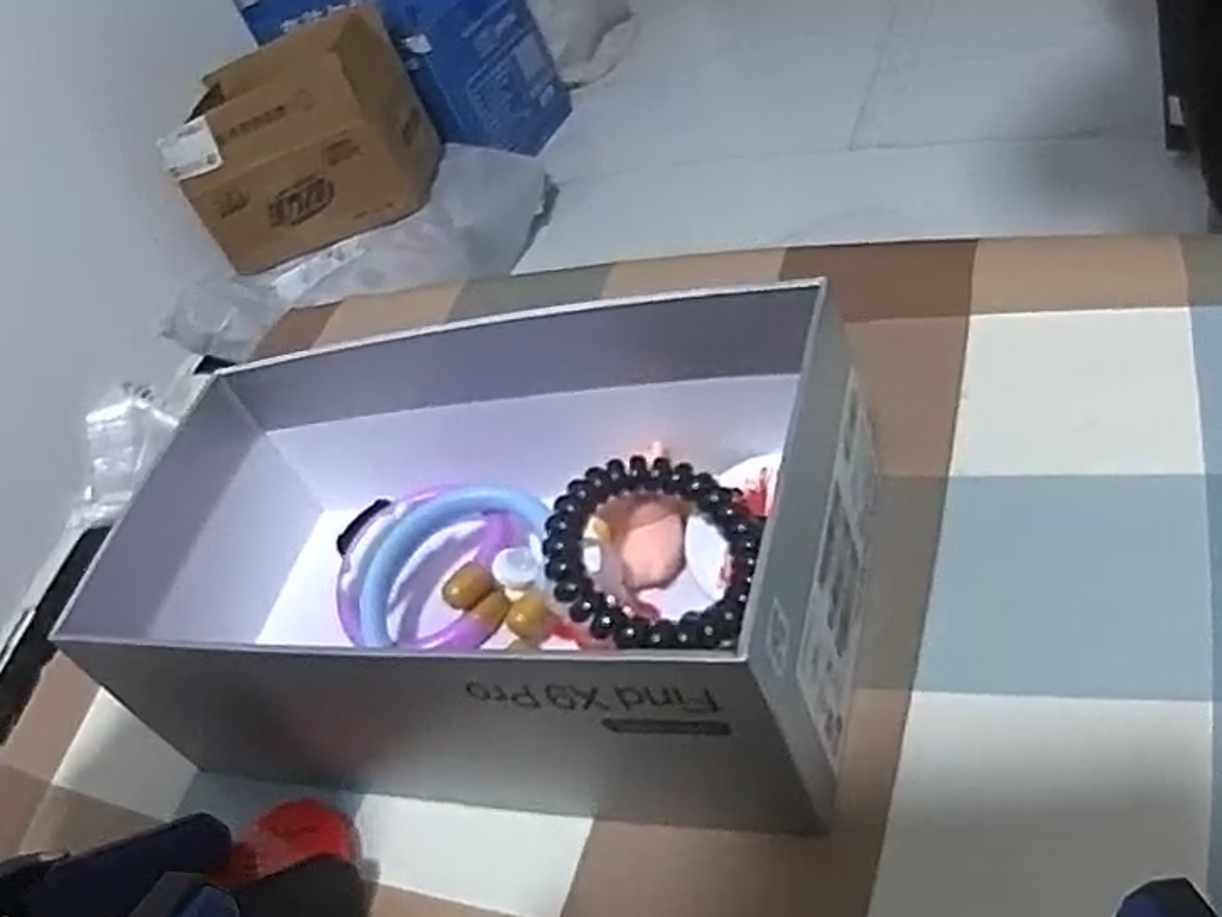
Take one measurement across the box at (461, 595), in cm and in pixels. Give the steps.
Physical size ≈ 11.5 cm
Edge pixels: (441, 796), (491, 317)
Size in the image = sqrt((491 - 441)^2 + (796 - 317)^2) = 482 px
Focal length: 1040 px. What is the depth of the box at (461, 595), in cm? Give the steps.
Distance = focal length * physical size / size in the image = 1040 * 11.5 / 482 = 24.8 cm
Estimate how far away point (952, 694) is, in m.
0.21
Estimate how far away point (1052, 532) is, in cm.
23.2
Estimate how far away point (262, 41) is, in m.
1.21
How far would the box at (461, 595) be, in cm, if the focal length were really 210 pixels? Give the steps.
Distance = focal length * physical size / size in the image = 210 * 11.5 / 482 = 5.0 cm
